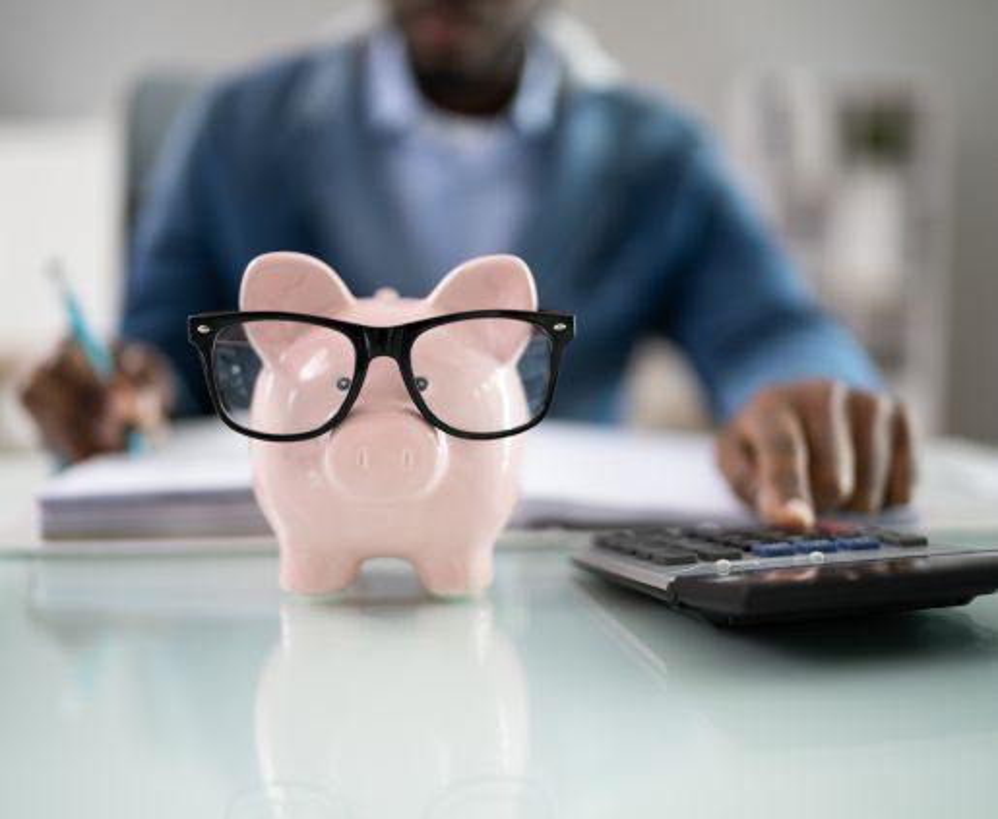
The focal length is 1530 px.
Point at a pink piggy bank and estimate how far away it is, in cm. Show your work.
Position in the image: (384, 424)
Opposite edges: (384, 293), (388, 556)
Apparent span = √((388 − 384)² + (556 − 293)²) = 263 px
Actual span ≈ 9.8 cm
Depth = focal length × actual span ÷ apparent span = 1530 × 9.8 ÷ 263 = 57.0 cm
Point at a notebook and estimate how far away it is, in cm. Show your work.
Position in the image: (229, 504)
Opposite edges: (37, 498), (717, 475)
Apparent span = √((717 − 37)² + (498 − 475)²) = 680 px
Actual span ≈ 32.3 cm
Depth = focal length × actual span ÷ apparent span = 1530 × 32.3 ÷ 680 = 72.7 cm
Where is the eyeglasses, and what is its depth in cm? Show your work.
Position in the image: (343, 353)
Opposite edges: (204, 368), (557, 368)
Apparent span = 557 − 204 = 353 px
Actual span ≈ 13.1 cm
Depth = focal length × actual span ÷ apparent span = 1530 × 13.1 ÷ 353 = 56.8 cm
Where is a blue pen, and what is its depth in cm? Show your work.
Position in the image: (90, 343)
Opposite edges: (51, 262), (140, 452)
Apparent span = √((140 − 51)² + (452 − 262)²) = 210 px
Actual span ≈ 11.3 cm
Depth = focal length × actual span ÷ apparent span = 1530 × 11.3 ÷ 210 = 82.3 cm
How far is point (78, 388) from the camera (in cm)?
84.3
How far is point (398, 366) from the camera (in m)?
0.56
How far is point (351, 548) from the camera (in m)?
0.58
